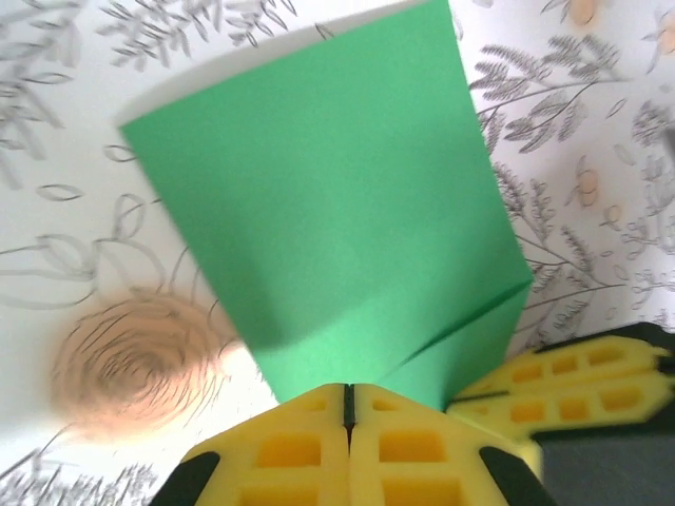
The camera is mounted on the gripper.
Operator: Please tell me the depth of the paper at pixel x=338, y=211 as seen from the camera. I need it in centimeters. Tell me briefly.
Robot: In this image, the depth of the paper at pixel x=338, y=211 is roughly 11.7 centimetres.
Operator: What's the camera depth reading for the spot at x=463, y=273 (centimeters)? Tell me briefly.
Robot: The estimated depth of the spot at x=463, y=273 from the camera is 13.7 centimetres.
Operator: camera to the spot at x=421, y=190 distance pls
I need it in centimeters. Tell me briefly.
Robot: The camera is separated from the spot at x=421, y=190 by 12.7 centimetres.
